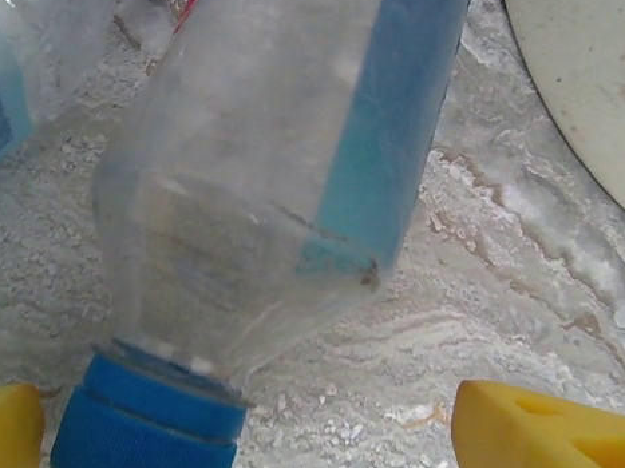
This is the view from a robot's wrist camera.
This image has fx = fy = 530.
Q1. If you're looking at the blue cap at 143,448 in the image and want to look at the bottle at 260,171 next, which way do you shift your gaze, left or right?
(A) right (B) left
A1. A

Q2. If the blue cap at 143,448 were shoved straight toward the bottle at 260,171, which way would it slide in the camera's view, left or right?
(A) left (B) right
A2. B

